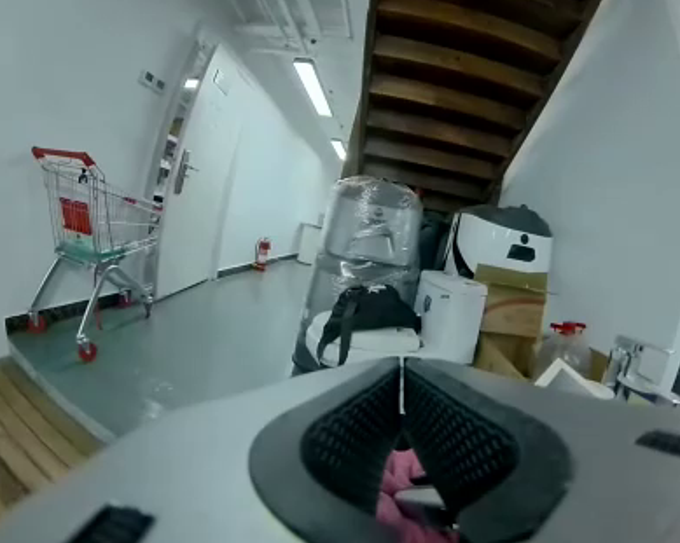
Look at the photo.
Input: In this picture, how far from the camera is pixel (201, 379)?
Output: Pixel (201, 379) sits about 1.27 meters away.
Input: Tell me: pixel (507, 156) or pixel (423, 23), which is nearer the camera?
Output: Pretty sure it's pixel (423, 23).
Input: Work out which of pixel (490, 67) and pixel (208, 58) is closer to the camera.
Output: Pixel (490, 67) is the nearer one.
